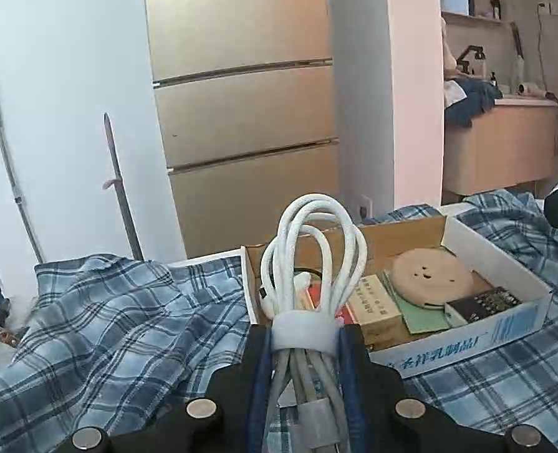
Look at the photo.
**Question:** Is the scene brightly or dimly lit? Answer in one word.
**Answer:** Brightly

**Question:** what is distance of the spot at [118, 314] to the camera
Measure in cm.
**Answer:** 32.6 centimetres

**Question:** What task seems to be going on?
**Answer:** The gripper seems to be handling a bundled white cable near an open box of items.

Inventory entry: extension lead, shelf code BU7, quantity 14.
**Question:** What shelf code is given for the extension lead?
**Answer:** The shelf code for the extension lead is BU7.

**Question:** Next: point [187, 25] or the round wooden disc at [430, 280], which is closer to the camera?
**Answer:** The round wooden disc at [430, 280]

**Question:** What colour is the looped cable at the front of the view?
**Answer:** The looped cable is white.

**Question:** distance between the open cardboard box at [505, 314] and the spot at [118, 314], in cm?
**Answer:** 33.0 centimetres

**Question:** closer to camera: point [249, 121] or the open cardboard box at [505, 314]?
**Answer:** The open cardboard box at [505, 314]

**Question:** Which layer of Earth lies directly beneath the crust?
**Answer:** The mantle

